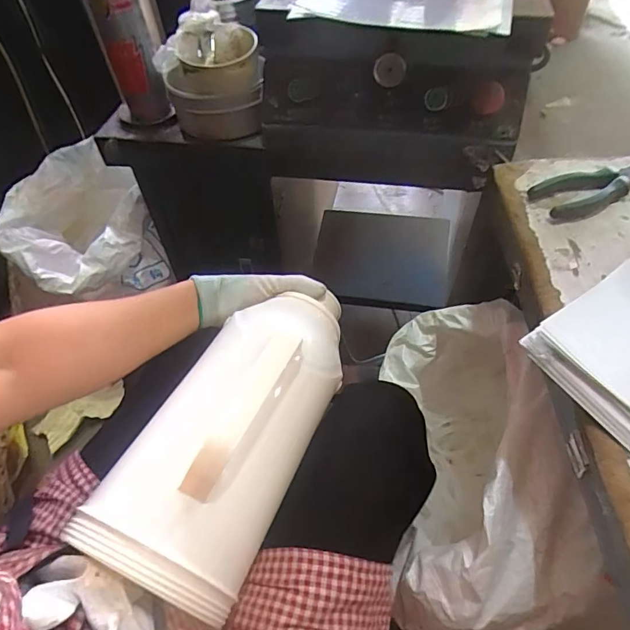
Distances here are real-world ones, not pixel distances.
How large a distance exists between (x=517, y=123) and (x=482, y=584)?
0.538 metres

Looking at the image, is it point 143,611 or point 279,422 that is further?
point 279,422

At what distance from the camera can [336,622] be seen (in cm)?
37.6

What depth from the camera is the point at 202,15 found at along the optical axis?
0.675 meters

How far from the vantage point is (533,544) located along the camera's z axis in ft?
1.385

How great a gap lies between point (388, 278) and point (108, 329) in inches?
34.50

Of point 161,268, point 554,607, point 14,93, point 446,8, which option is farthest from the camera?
point 14,93

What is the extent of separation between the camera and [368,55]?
0.607m

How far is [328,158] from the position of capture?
68.0 centimetres

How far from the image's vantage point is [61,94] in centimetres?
153.1

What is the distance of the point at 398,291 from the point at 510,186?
70.1 cm

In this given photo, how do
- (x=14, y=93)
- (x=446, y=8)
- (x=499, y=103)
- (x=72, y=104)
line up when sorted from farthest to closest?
(x=72, y=104)
(x=14, y=93)
(x=446, y=8)
(x=499, y=103)

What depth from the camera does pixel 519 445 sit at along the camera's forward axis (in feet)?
1.477

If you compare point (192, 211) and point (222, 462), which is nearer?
point (222, 462)

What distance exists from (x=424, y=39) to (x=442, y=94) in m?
0.082

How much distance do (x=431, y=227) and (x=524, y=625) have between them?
3.197 ft

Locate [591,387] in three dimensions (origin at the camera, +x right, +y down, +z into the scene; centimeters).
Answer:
(21.0, 5.5, 33.4)

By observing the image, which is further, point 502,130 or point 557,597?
point 502,130

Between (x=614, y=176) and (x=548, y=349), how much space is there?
0.876 feet

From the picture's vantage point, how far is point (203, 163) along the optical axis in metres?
0.696

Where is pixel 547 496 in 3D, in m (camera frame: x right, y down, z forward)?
(0.233, 0.182, 0.439)

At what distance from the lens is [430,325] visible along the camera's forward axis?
64.9cm

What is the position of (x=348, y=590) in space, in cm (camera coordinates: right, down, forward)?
(3.0, 24.1, 38.5)
